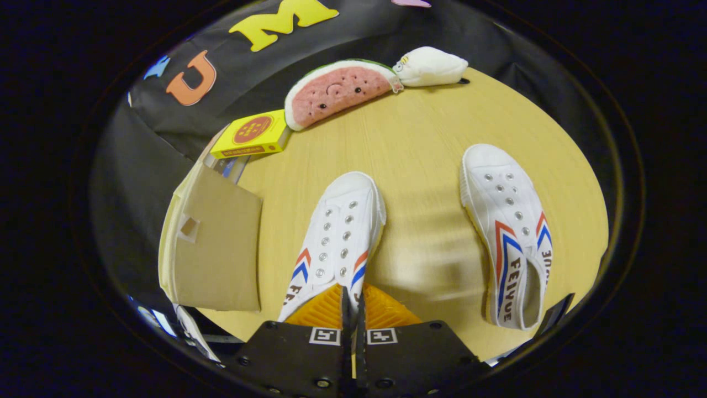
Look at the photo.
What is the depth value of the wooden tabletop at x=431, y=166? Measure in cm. That's 23 centimetres.
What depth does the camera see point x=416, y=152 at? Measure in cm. Looks like 26 centimetres.
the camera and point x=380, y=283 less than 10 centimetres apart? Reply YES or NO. NO
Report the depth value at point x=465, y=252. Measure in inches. 6 inches or so.
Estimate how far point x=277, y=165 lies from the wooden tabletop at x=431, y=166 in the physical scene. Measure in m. roughly 0.34 metres
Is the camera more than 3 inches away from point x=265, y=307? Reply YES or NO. YES
